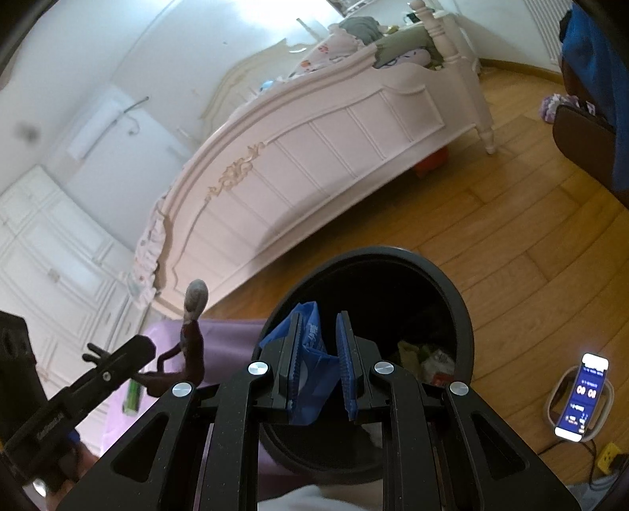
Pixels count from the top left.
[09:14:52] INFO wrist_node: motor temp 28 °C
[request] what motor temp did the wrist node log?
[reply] it logged a motor temp of 28 °C.
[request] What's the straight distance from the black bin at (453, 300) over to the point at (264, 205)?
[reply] 84.9 cm
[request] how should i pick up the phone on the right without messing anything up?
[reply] grip it gently by its edges, keep off the lit screen, and watch out for the cable nearby.
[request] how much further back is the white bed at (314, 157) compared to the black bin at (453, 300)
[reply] 63.6 cm
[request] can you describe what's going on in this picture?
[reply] a gripper is holding something blue and crinkly over an open black bin in a bedroom. there's a white bed with a carved footboard behind it, and white cabinets along the left. a lit phone sits on the right over the wooden floor.
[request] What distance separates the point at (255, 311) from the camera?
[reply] 123.4 cm
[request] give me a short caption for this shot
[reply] gripper dropping off trash in a bedroom
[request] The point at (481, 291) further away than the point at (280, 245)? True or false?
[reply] false
